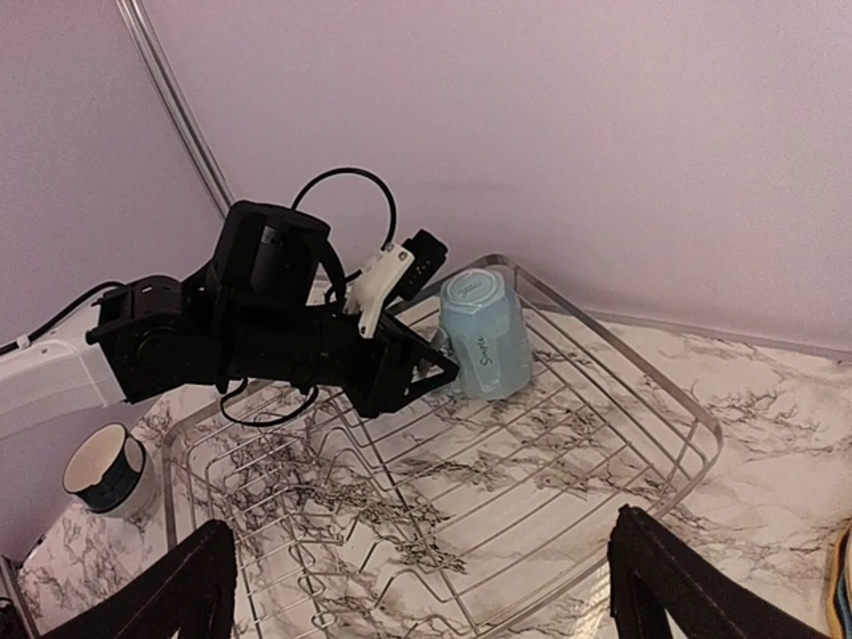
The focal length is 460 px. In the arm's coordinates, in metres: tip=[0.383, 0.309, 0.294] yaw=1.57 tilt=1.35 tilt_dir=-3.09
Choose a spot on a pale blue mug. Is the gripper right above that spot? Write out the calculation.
Pale blue mug: pixel (481, 322)
Spot straight below the gripper: below the image
Error right in the image: about 0.016 m
Error up in the image: about 0.259 m
Image right, in the arm's axes = (cos(yaw), sin(yaw)) = (cos(1.57), sin(1.57)) = (0.001, 1.000)
Image up, in the arm's axes = (-sin(yaw), cos(yaw)) = (-1.000, 0.001)
Move = error right * image right + error up * image up = 0.016 * (0.001, 1.000) + 0.259 * (-1.000, 0.001) = (-0.259, 0.016) m
New position = tip + move = (0.383, 0.309) + (-0.259, 0.016) = (0.124, 0.325) m
Length of the move = sqrt((-0.259)^2 + 0.016^2) = 0.259 m
Lined up (within 0.02 m)? 0.259 >= 0.02, so no
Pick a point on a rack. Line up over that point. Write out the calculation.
Rack: pixel (442, 518)
Spot straight below the gripper: below the image
Error right in the image: about -0.053 m
Error up in the image: about 0.147 m
Image right, in the arm's axes = (cos(yaw), sin(yaw)) = (cos(1.57), sin(1.57)) = (0.001, 1.000)
Image up, in the arm's axes = (-sin(yaw), cos(yaw)) = (-1.000, 0.001)
Move = error right * image right + error up * image up = -0.053 * (0.001, 1.000) + 0.147 * (-1.000, 0.001) = (-0.147, -0.053) m
New position = tip + move = (0.383, 0.309) + (-0.147, -0.053) = (0.236, 0.256) m
Length of the move = sqrt((-0.147)^2 + (-0.053)^2) = 0.156 m
Lined up to begin with (within 0.02 m)? 0.156 >= 0.02, so no
